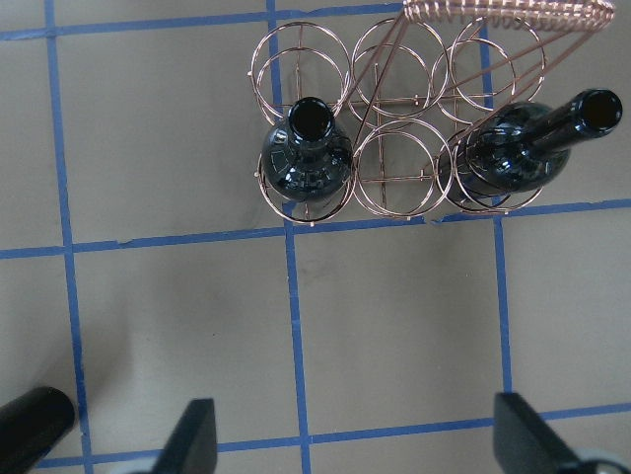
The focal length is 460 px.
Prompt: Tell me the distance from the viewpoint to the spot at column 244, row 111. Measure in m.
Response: 0.506 m.

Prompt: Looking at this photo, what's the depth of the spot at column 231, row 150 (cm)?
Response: 50.7 cm.

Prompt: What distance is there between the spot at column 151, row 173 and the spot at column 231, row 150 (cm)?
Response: 9.1 cm.

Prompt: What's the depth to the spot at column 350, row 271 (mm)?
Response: 515 mm.

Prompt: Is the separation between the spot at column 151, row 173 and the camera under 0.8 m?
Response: Yes.

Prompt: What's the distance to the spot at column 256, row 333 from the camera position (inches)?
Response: 20.2 in.

